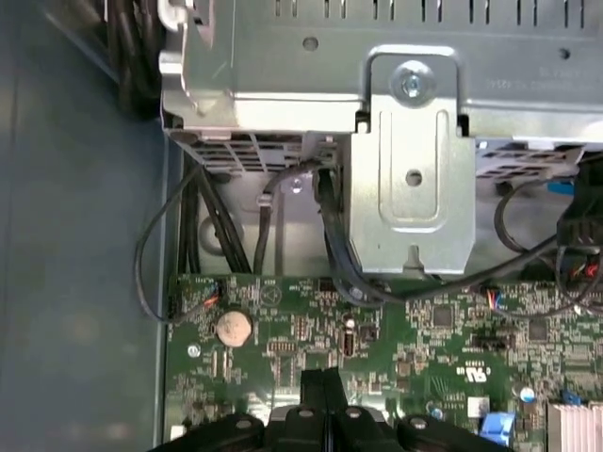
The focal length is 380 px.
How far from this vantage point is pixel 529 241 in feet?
0.780

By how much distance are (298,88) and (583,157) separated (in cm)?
14.0

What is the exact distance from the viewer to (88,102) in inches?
5.34

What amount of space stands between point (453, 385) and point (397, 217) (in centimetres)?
13.6

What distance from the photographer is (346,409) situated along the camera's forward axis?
0.109 meters

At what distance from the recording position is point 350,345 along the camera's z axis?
0.678 ft

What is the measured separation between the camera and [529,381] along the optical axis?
22.0 cm

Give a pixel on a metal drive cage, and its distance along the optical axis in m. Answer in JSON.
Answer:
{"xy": [410, 169], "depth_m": 0.142}

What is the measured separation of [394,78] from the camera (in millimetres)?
143

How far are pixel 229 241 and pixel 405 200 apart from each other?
12.5 centimetres

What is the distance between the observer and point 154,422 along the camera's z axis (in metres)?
0.208

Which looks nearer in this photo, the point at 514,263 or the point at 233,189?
the point at 514,263

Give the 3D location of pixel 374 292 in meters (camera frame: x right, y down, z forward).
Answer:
(0.035, 0.029, 0.176)

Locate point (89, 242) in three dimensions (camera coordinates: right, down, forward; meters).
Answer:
(-0.078, 0.005, 0.138)

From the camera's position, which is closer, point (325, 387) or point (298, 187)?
point (325, 387)

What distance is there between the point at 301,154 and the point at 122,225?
3.48 inches

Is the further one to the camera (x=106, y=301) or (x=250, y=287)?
(x=250, y=287)

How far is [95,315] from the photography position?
0.144 metres
